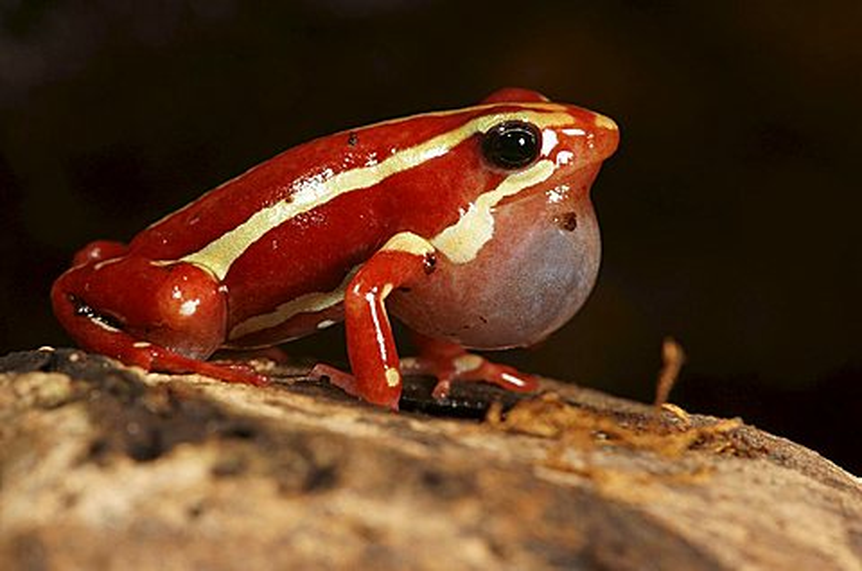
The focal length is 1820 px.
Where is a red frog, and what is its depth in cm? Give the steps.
Location: (365, 250)
Endpoints: (63, 320), (586, 202)
Size in the image = sqrt((586 - 63)^2 + (320 - 202)^2) = 536 px
Real size ≈ 2.1 cm
Distance from the camera = focal length * real size / size in the image = 1820 * 2.1 / 536 = 7.1 cm
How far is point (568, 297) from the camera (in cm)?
7.3
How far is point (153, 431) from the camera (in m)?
0.05
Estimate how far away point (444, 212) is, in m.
0.07
